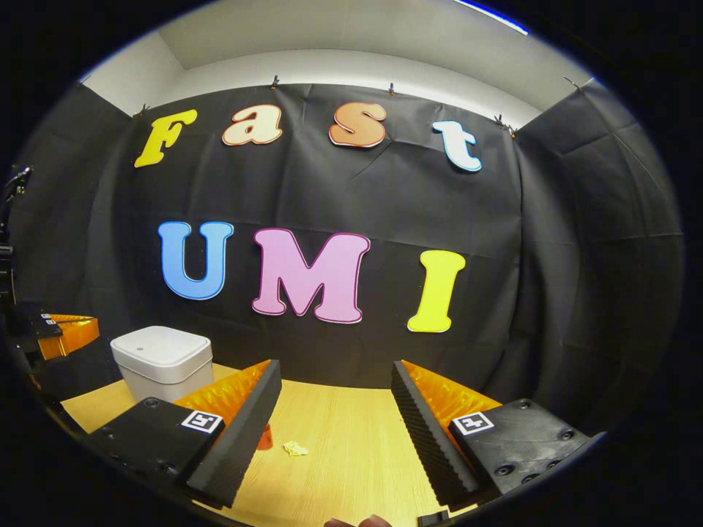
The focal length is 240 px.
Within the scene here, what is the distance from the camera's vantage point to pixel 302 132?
732 millimetres

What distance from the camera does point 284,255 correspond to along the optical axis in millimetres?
727

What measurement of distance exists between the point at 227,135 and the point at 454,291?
3.428 feet

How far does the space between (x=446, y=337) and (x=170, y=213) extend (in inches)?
43.65

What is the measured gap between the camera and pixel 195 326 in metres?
0.70

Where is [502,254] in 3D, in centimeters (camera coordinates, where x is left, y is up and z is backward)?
(-57.7, 4.3, -75.9)

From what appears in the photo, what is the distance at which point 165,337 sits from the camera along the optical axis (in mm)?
426

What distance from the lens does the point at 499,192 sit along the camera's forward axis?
0.77 metres

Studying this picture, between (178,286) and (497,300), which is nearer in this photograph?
(178,286)

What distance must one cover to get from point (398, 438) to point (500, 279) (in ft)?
2.32

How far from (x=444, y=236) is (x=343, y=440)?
2.552 feet

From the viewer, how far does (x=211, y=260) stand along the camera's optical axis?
69.4cm

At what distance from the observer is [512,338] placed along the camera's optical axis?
0.78 metres

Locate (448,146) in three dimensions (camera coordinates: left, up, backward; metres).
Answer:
(-0.397, 0.527, -0.769)

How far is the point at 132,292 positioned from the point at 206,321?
0.34 meters

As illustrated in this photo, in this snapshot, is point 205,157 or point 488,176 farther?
point 488,176

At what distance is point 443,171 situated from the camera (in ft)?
2.45

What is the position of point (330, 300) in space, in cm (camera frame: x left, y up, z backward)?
(6.6, -13.5, -74.5)

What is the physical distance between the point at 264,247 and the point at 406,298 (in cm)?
50.3

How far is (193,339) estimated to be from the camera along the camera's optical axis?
461 millimetres
